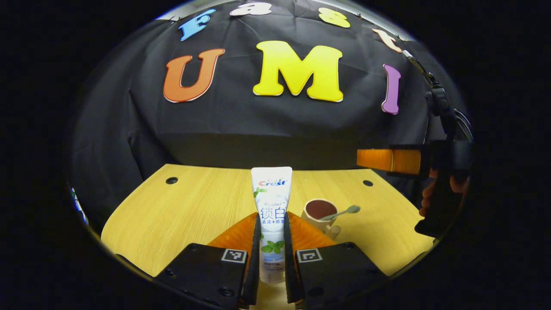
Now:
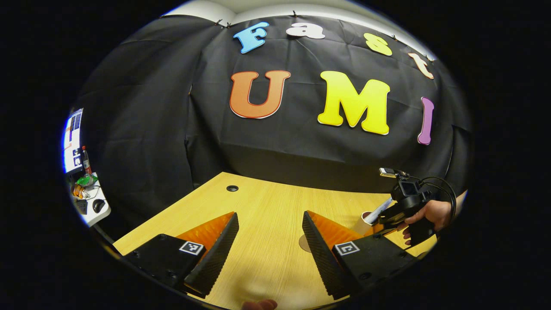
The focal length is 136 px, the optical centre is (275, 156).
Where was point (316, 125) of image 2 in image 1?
[252, 97]
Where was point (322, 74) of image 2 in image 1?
[258, 44]
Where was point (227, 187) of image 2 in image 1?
[167, 180]
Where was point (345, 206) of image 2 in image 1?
[298, 190]
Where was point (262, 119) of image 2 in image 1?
[193, 101]
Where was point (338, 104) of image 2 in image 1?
[277, 72]
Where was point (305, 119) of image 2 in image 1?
[240, 93]
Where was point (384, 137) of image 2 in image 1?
[337, 104]
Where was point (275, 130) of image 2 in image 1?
[207, 110]
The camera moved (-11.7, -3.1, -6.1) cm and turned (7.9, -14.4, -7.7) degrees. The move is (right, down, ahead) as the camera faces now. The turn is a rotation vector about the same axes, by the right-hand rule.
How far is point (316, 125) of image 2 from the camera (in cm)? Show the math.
In image 1: (252, 97)
Lens distortion: too large to triangulate
Depth by eye ≈ 56.9 cm
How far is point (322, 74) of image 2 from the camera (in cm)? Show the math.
In image 1: (258, 44)
Lens distortion: too large to triangulate
Depth by eye ≈ 51.0 cm
